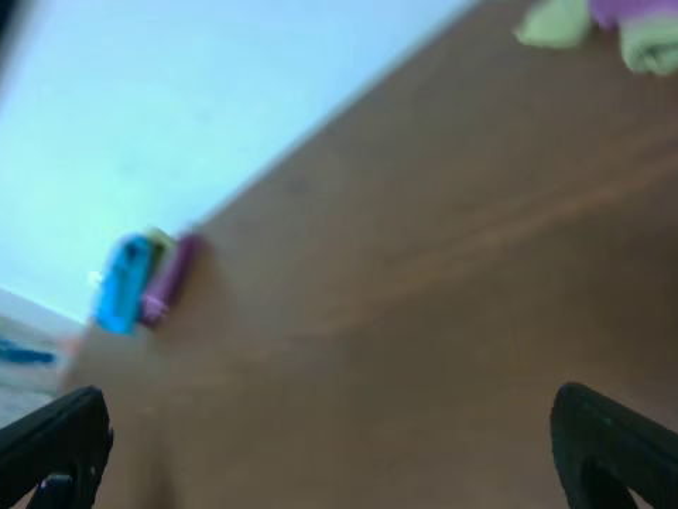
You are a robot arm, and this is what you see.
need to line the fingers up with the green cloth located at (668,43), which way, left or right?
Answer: Right
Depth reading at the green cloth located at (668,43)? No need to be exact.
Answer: Around 0.26 m
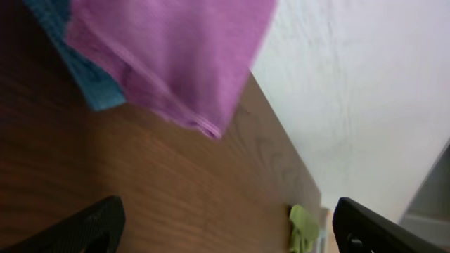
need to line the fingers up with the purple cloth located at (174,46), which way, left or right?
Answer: Left
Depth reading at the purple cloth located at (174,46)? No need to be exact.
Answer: Around 0.13 m
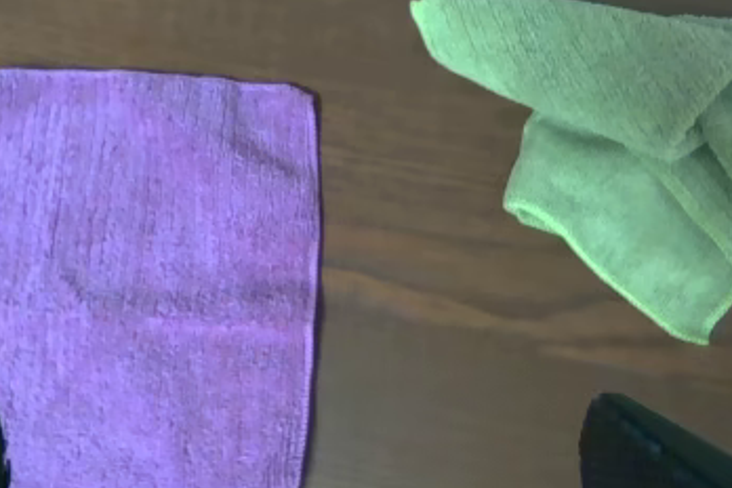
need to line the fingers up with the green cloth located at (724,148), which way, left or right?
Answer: Right
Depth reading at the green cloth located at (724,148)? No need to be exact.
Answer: Around 0.34 m
